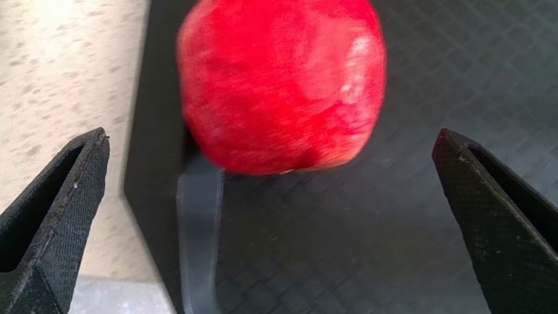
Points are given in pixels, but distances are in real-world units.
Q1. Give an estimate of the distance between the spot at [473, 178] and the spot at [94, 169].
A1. 9.1 cm

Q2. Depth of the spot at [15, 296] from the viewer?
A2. 6.6 cm

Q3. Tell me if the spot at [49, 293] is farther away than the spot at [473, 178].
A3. No

